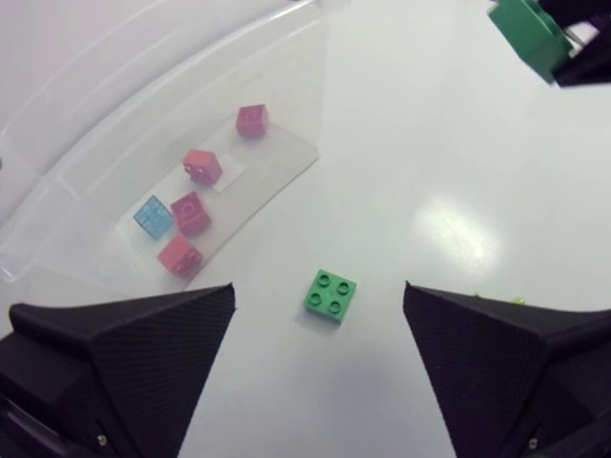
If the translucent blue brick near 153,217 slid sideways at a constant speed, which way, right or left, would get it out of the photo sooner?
left

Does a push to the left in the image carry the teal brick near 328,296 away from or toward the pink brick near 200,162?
toward

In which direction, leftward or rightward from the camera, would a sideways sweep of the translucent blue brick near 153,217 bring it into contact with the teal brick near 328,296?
rightward

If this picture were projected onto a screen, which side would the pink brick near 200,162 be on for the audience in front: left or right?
left

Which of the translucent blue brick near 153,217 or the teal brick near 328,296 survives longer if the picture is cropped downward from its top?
the teal brick

